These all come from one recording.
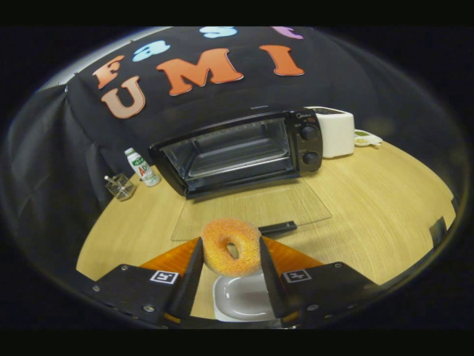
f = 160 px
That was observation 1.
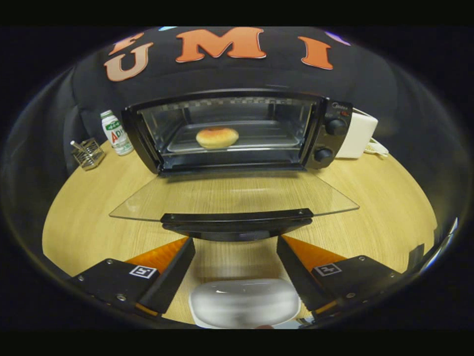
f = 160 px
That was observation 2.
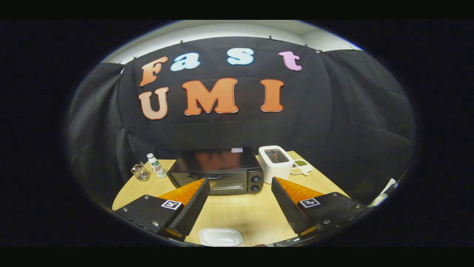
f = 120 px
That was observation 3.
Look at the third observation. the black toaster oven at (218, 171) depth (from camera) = 0.417 m.
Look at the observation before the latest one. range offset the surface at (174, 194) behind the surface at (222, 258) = 0.090 m.
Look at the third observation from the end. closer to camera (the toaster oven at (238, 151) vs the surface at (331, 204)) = The surface at (331, 204).
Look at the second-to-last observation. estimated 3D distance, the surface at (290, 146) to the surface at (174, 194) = 0.228 m.
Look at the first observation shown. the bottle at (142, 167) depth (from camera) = 0.516 m.
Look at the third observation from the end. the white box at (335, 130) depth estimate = 0.325 m.
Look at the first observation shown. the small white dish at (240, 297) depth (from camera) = 0.163 m.
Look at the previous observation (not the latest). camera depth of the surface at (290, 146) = 0.263 m.
